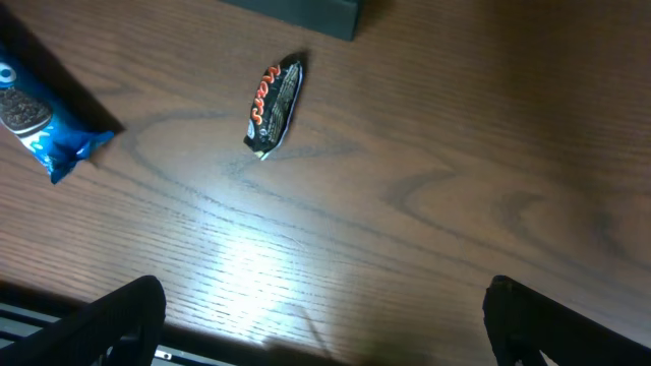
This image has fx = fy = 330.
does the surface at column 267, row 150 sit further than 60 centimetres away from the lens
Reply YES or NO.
NO
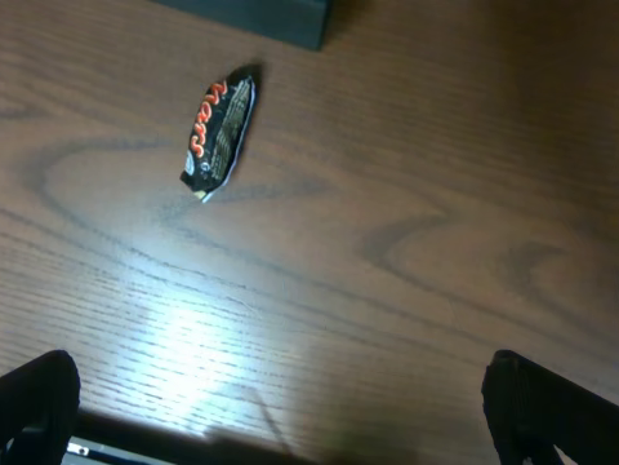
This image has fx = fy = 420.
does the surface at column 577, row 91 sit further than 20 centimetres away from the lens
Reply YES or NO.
YES
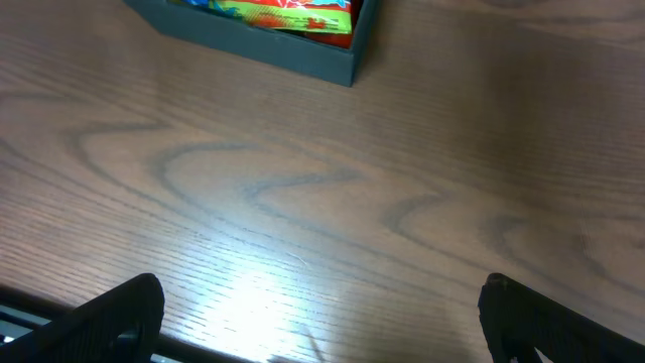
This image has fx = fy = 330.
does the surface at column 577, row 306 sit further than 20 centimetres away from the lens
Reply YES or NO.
YES
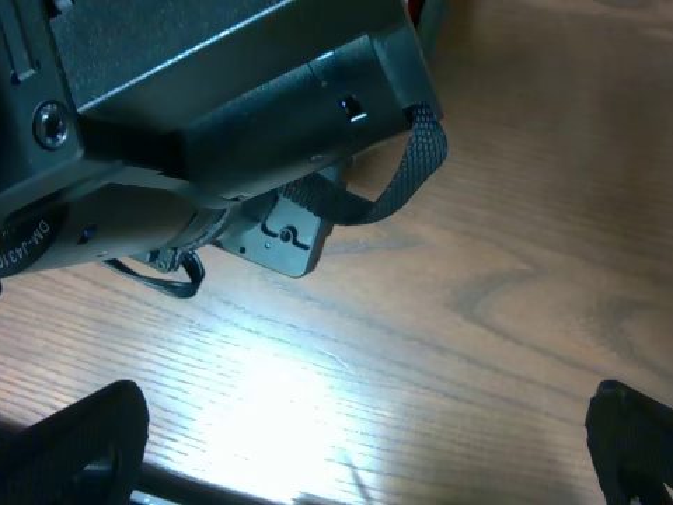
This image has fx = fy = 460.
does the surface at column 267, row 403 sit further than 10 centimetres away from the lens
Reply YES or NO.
YES
